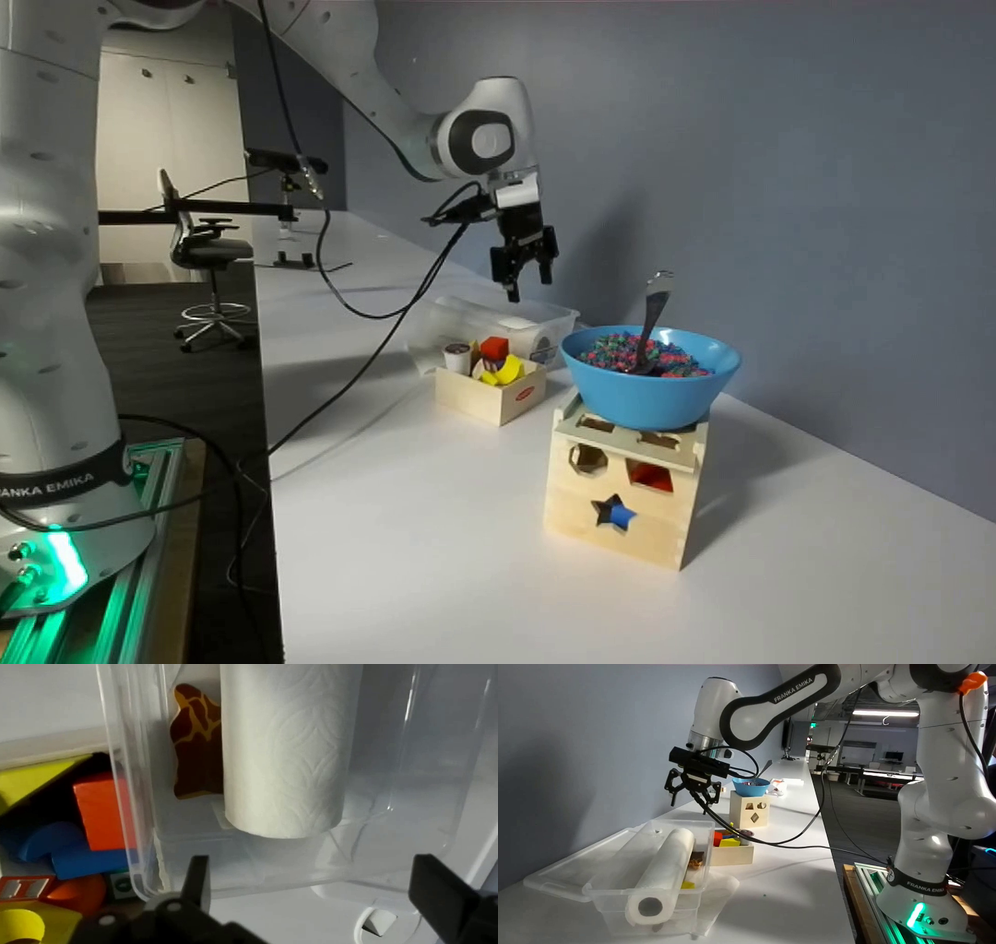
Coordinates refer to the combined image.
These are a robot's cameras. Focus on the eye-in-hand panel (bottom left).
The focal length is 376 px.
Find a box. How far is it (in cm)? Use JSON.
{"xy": [376, 764], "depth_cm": 32.8}
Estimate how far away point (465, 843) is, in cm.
39.7
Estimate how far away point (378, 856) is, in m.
0.363
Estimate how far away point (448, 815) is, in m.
0.372
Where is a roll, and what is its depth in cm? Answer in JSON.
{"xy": [289, 739], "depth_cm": 20.4}
